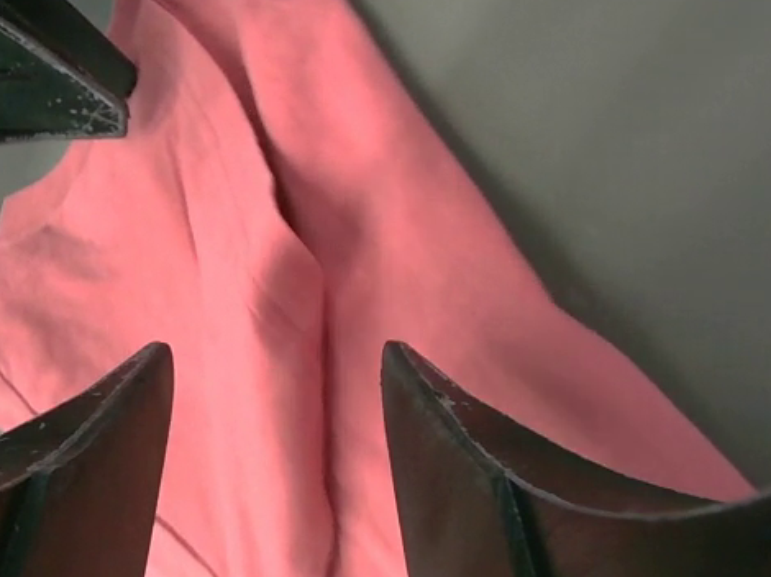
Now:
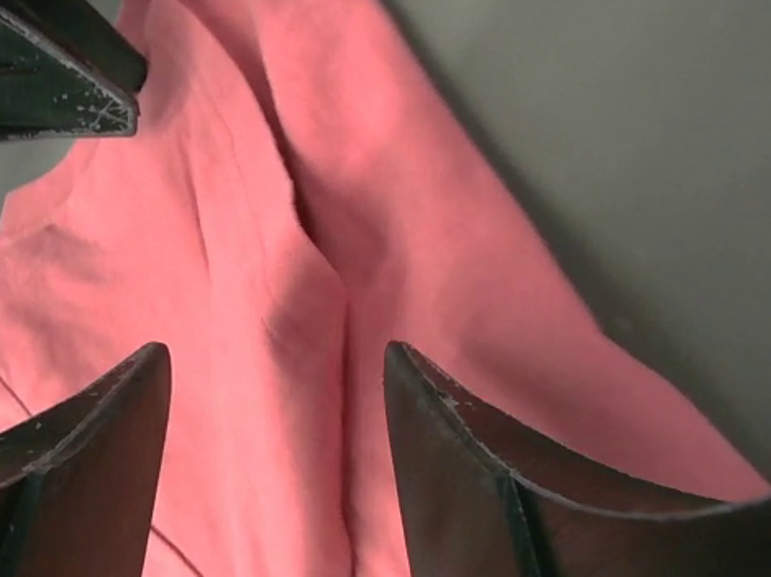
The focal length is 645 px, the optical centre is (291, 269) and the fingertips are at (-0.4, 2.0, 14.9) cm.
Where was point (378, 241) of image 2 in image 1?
[353, 229]
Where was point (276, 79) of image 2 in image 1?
[257, 80]
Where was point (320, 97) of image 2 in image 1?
[298, 96]
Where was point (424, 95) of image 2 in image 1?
[393, 93]
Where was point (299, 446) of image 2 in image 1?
[283, 422]
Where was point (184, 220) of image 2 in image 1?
[174, 217]
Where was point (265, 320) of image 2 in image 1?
[251, 307]
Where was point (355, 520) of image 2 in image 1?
[336, 490]
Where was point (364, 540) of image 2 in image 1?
[346, 509]
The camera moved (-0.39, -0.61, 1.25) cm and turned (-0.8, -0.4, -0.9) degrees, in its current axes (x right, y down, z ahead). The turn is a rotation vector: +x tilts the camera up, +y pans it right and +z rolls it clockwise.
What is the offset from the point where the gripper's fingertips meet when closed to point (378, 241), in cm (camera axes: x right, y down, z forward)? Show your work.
In image 1: (353, 229)
Lens distortion: small
Without the rotation = (353, 229) rotated by (0.8, 0.4, 0.9) degrees = (358, 221)
Disparity in x = 358 - 378 = -20 px
Pixels from centre = 358 - 291 = 67 px
Depth = (focal length · move right - pixels from centre · move ahead) / disparity = (645 · (-0.39) - 67 · 1.25) / (-20) = (-251.55 - 83.75) / (-20) = -335.3 / (-20) = 16.8 cm
Right of the camera = (x - centre x) · depth / focal length = (378 - 291) · 16.8 / 645 = 2.3 cm
Down from the camera = (y - centre y) · depth / focal length = (241 - 269) · 16.8 / 645 = -0.7 cm
Offset = (right, down, depth) - fingertips = (2.3, -0.7, 16.8) - (-0.4, 2.0, 14.9) = (2.7, -2.7, 1.9) cm
Between the fingers? no
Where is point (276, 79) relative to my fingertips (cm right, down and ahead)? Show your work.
In image 1: (257, 80)
Lens distortion: small
Without the rotation = (257, 80) rotated by (0.8, 0.4, 0.9) degrees = (264, 70)
Disparity in x = 264 - 276 = -12 px
Pixels from centre = 264 - 291 = -27 px
Depth = (focal length · move right - pixels from centre · move ahead) / disparity = (645 · (-0.39) - (-27) · 1.25) / (-12) = (-251.55 - (-33.75)) / (-12) = -217.8 / (-12) = 18.2 cm
Right of the camera = (x - centre x) · depth / focal length = (276 - 291) · 18.2 / 645 = -0.4 cm
Down from the camera = (y - centre y) · depth / focal length = (79 - 269) · 18.2 / 645 = -5.4 cm
Offset = (right, down, depth) - fingertips = (-0.4, -5.4, 18.2) - (-0.4, 2.0, 14.9) = (0.0, -7.4, 3.3) cm
Between the fingers? no
